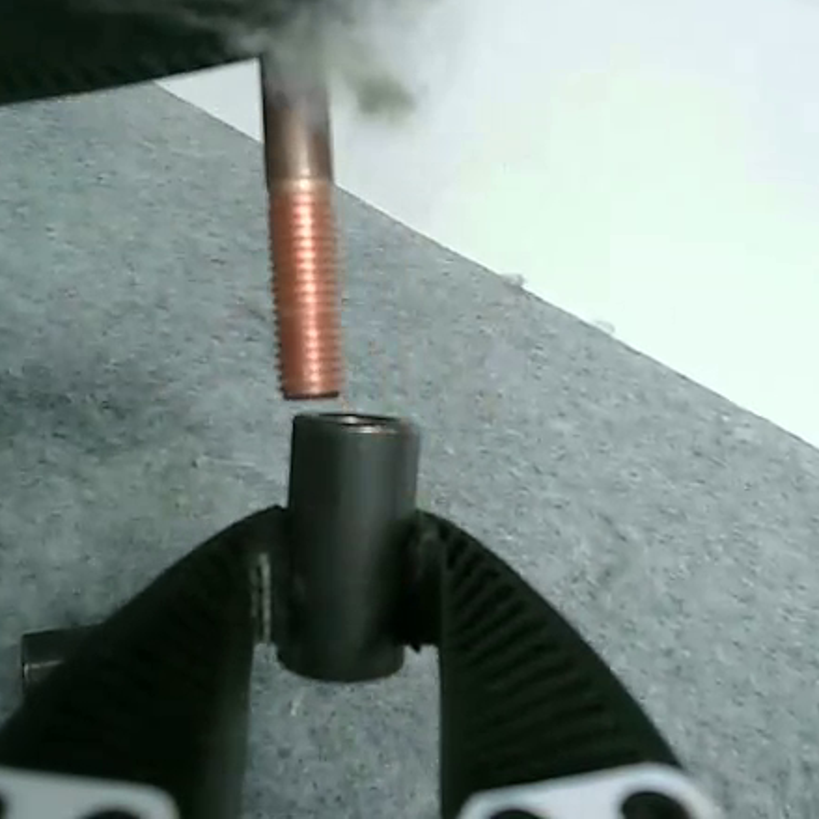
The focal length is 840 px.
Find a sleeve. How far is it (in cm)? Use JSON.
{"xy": [351, 467], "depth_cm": 12.0}
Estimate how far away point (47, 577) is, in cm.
24.7
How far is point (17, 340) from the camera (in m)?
0.337
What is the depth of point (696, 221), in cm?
44.9
